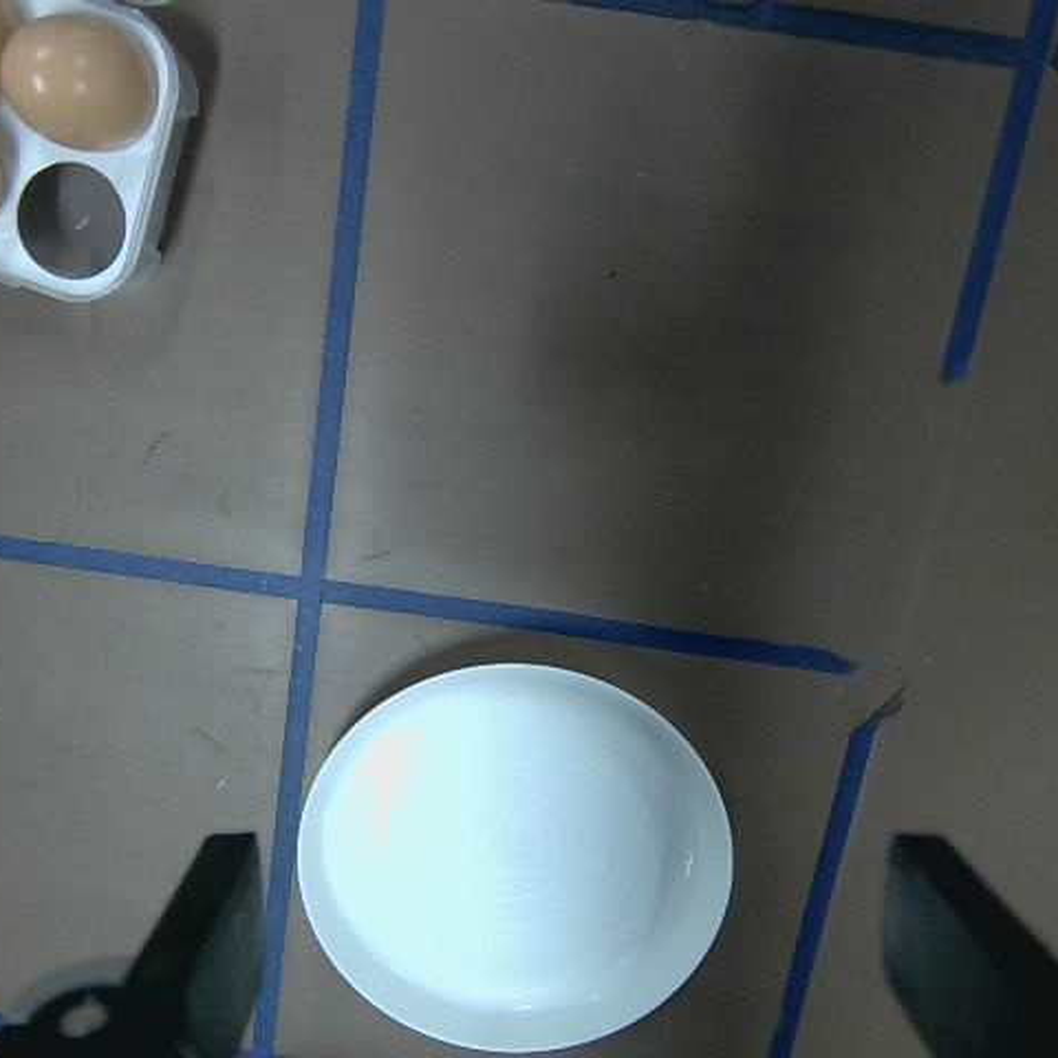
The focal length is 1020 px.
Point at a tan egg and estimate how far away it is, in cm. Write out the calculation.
Location: (80, 82)
Edge pixels: (1, 81), (155, 81)
Apparent size = 155 - 1 = 154 px
True size ≈ 4.9 cm
Distance from the camera = focal length * true size / apparent size = 1020 * 4.9 / 154 = 32.5 cm
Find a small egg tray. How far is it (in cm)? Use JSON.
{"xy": [71, 236], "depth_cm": 38.7}
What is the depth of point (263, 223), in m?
0.392
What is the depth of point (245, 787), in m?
0.451
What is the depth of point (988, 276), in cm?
38.5
